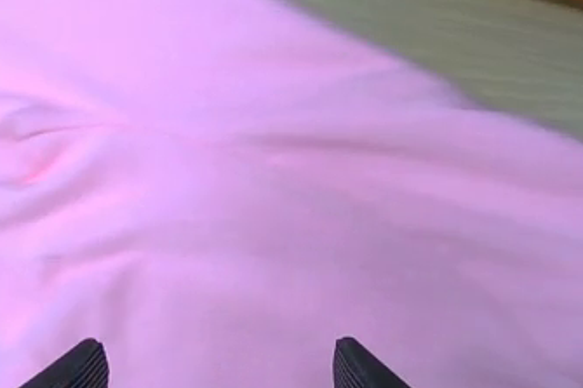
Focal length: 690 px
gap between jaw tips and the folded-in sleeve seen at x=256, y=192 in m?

0.10

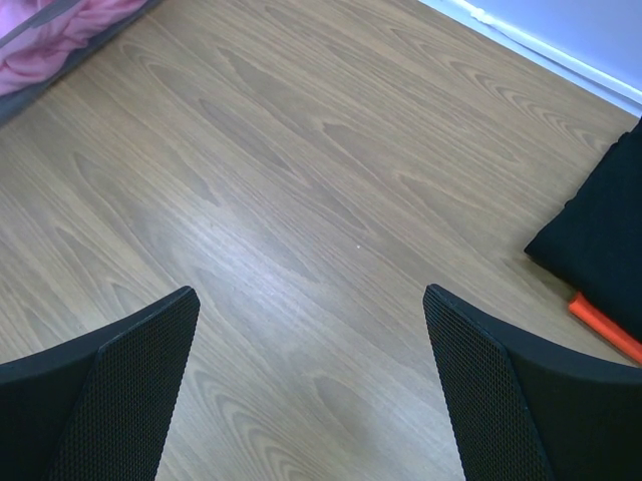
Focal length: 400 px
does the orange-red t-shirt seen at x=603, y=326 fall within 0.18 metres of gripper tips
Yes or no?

no

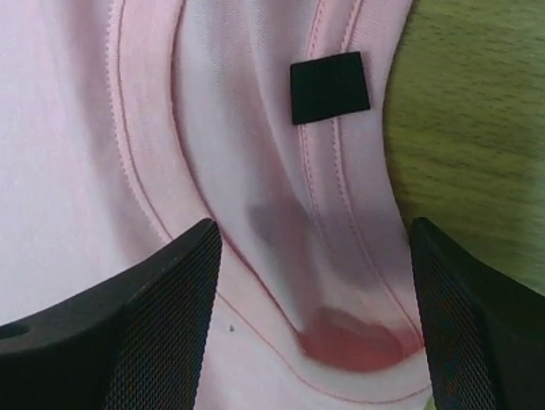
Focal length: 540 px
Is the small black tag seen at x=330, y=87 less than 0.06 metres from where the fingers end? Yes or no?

yes

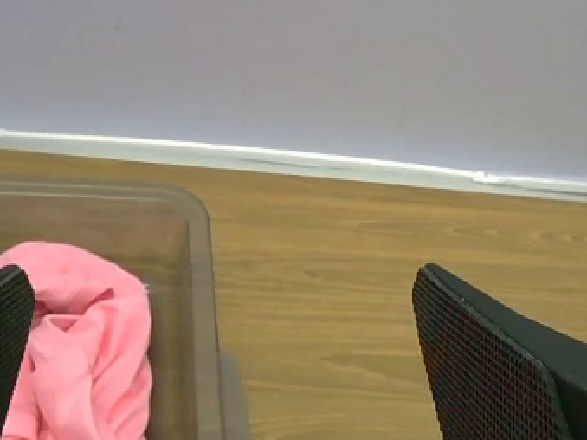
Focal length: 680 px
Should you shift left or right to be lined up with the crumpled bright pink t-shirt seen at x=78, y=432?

left

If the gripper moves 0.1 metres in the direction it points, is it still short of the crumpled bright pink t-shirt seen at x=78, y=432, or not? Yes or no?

no

